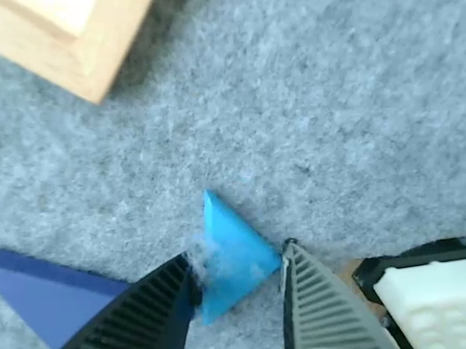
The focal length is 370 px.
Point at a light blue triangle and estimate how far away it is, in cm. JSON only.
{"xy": [228, 244], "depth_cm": 10.8}
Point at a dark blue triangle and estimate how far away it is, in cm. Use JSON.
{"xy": [44, 289], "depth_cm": 10.9}
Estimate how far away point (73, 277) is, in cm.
11.2
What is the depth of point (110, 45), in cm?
8.1
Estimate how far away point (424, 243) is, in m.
0.13
